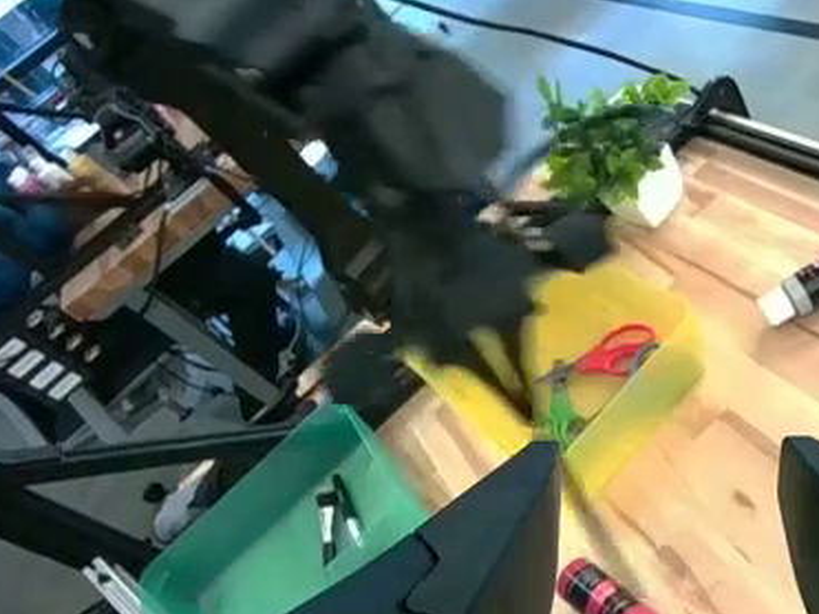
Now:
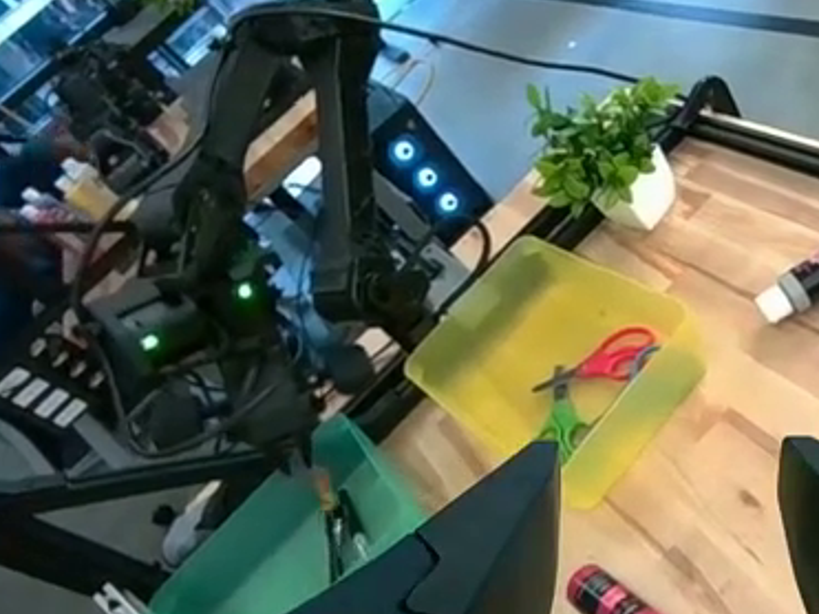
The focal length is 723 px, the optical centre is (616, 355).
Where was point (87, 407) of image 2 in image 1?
[81, 381]
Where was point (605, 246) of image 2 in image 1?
hidden
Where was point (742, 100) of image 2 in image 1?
[752, 101]
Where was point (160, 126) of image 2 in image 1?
[165, 106]
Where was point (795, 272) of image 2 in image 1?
[799, 276]
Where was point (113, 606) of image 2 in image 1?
[103, 580]
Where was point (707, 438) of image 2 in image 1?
[703, 437]
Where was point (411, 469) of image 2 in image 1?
[406, 455]
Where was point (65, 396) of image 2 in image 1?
[60, 369]
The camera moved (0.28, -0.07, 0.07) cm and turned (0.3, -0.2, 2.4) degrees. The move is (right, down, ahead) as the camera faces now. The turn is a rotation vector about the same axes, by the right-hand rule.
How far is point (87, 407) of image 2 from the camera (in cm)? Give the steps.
Match in image 1: (81, 381)
Lens distortion: small
With the camera's turn undone = (81, 381) rotated by (-0.3, 0.2, -2.4) degrees = (86, 407)
Disparity in x = 86 - 87 = -1 px, too small to triangulate
Depth by eye ≈ 163.8 cm
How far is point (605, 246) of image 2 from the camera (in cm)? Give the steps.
Match in image 1: hidden, so can't triangulate
Depth by eye ≈ 77.7 cm
